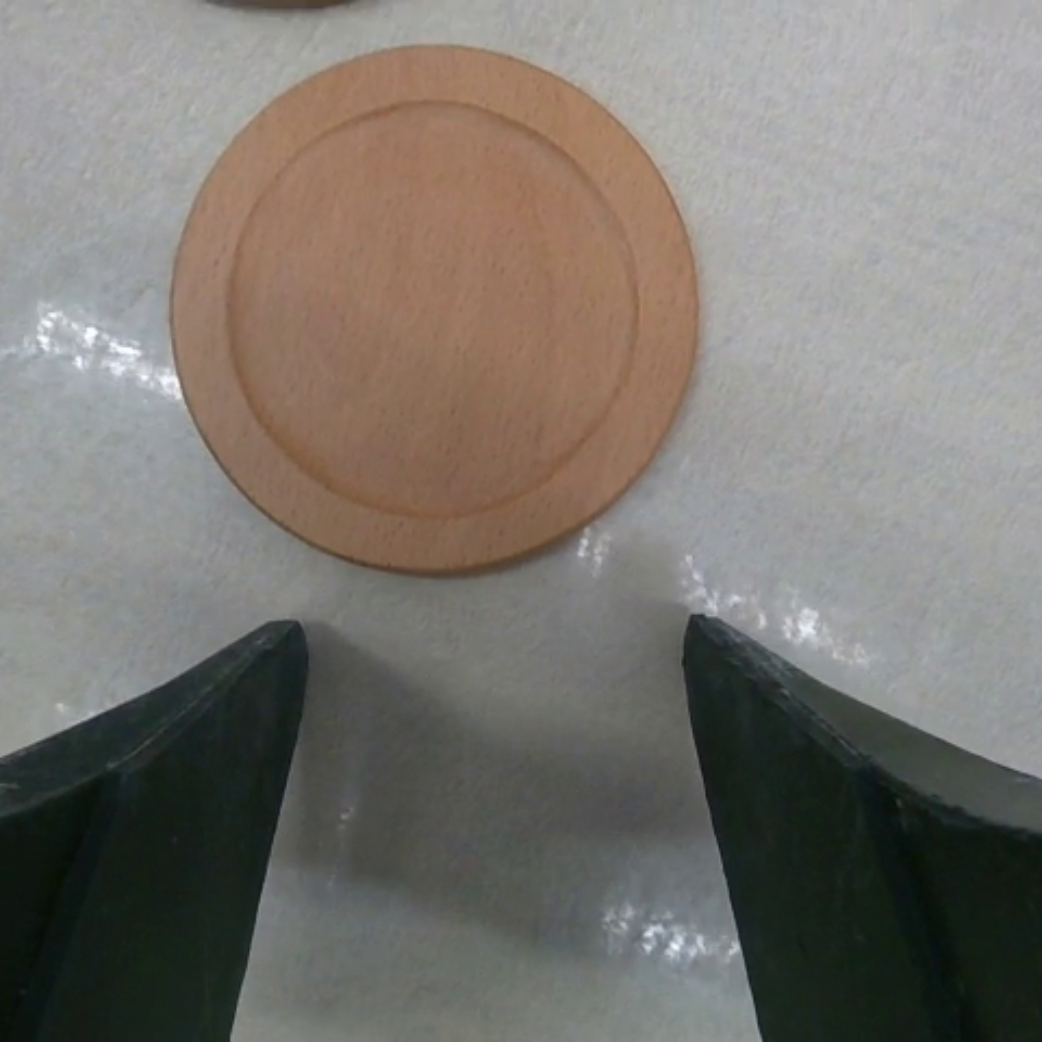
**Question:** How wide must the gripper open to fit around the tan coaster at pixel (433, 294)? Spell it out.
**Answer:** four inches

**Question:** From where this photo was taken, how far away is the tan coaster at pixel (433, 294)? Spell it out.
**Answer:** six inches

